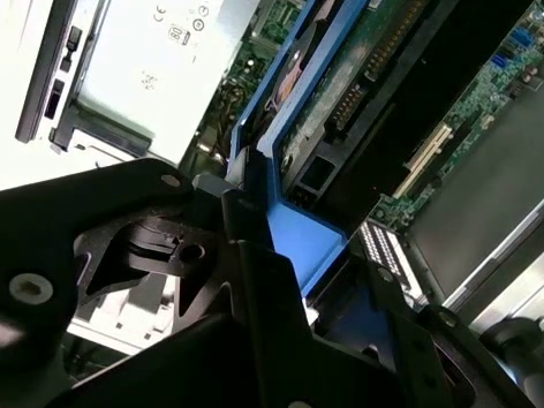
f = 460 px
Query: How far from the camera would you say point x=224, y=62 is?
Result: Point x=224, y=62 sits about 0.282 m away.
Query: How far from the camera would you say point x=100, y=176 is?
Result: Point x=100, y=176 sits about 0.097 m away.
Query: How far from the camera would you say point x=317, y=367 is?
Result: Point x=317, y=367 sits about 0.076 m away.
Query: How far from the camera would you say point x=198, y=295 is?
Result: Point x=198, y=295 sits about 0.104 m away.
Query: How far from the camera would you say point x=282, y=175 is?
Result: Point x=282, y=175 sits about 0.149 m away.
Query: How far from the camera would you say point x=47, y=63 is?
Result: Point x=47, y=63 sits about 0.267 m away.
